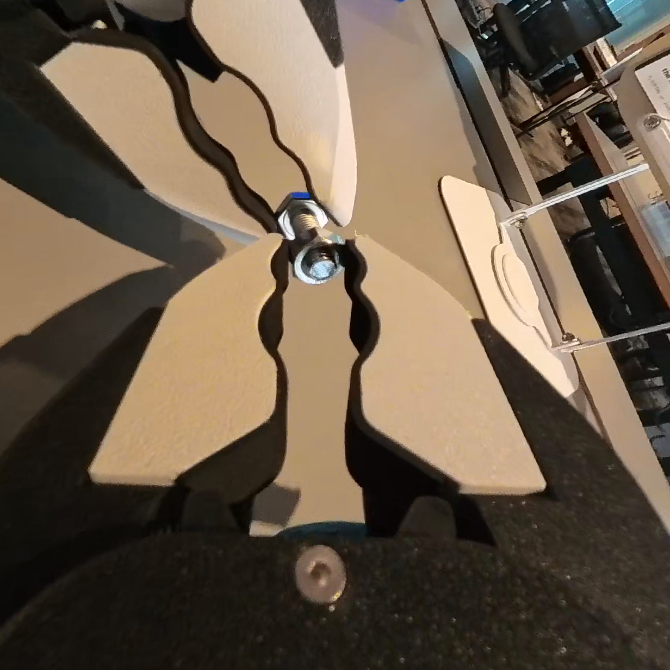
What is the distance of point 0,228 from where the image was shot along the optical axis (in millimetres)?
135

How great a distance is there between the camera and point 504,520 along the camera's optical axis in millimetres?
66

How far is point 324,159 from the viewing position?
12.7 centimetres

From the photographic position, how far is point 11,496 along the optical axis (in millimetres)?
63

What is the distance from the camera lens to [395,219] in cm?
32.1

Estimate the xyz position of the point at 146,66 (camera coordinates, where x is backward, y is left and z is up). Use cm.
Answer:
(-10.4, 5.0, 7.2)

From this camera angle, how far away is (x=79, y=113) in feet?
0.36

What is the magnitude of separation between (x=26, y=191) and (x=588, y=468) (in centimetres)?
17.7

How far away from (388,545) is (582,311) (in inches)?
25.09

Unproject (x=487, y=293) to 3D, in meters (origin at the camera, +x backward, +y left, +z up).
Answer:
(-0.388, -0.132, 0.040)

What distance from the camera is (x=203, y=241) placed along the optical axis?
0.627 feet

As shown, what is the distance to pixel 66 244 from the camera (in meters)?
0.15

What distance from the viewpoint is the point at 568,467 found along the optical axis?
7.2 cm

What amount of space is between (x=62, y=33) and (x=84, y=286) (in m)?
0.08

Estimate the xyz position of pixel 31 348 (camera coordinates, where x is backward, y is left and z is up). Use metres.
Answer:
(-0.135, 0.095, -0.003)

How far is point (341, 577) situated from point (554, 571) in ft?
0.09
